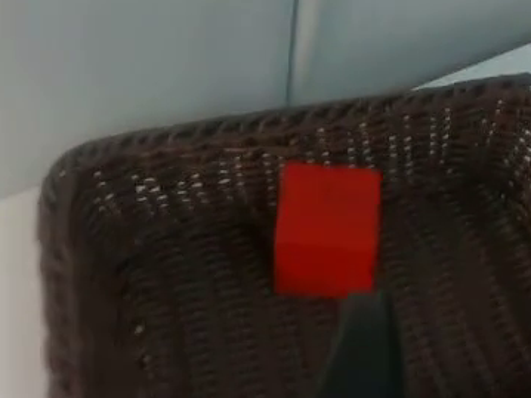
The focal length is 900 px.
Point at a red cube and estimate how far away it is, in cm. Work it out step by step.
Location: (327, 207)
Opposite edges: (323, 296), (331, 168)
Size in pixels = sqrt((331 - 323)**2 + (296 - 168)**2) = 128 px
Real size ~ 6.7 cm
Distance from the camera = focal length * real size / size in pixels = 900 * 6.7 / 128 = 47.1 cm
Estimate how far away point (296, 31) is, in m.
0.509
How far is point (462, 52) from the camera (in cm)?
62.5
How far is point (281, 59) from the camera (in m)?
0.524
